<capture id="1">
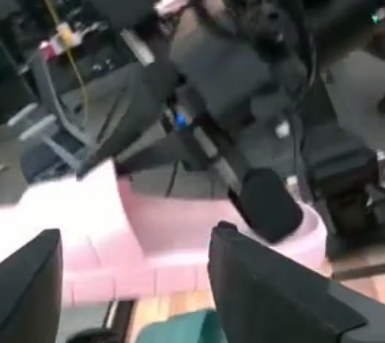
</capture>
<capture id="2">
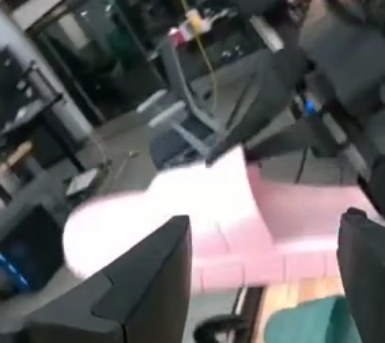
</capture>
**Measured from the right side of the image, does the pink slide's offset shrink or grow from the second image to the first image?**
grow

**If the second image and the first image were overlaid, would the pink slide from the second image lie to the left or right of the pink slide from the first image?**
right

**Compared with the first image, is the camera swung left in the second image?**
yes

